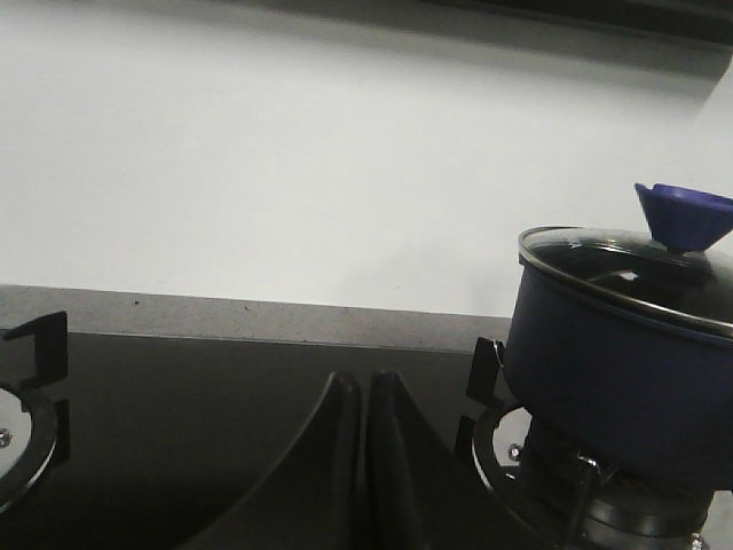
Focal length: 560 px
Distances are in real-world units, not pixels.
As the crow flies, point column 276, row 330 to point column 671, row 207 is 344 mm.
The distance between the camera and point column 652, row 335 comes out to 258 mm.
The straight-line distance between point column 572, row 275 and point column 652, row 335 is 47 mm.
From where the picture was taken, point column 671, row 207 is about 302 mm away.
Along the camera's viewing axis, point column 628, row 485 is 309 mm out.
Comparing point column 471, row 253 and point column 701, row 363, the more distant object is point column 471, row 253.
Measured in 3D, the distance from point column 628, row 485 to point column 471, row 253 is 314 mm.
